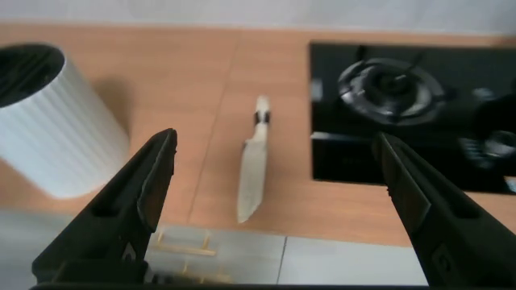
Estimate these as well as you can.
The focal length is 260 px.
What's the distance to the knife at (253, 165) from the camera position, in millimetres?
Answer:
455 mm
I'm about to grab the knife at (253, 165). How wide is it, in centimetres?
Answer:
4.3 cm
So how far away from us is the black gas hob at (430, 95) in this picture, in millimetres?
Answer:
567 mm
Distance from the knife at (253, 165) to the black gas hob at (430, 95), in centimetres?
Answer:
42.6 cm
